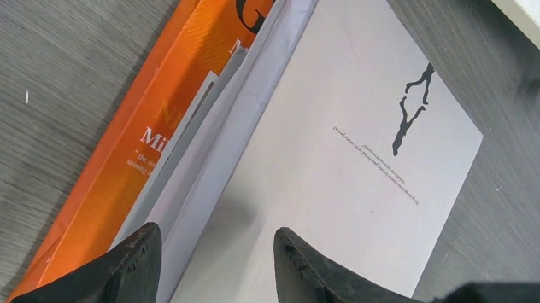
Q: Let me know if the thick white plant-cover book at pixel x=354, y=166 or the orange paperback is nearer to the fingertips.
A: thick white plant-cover book
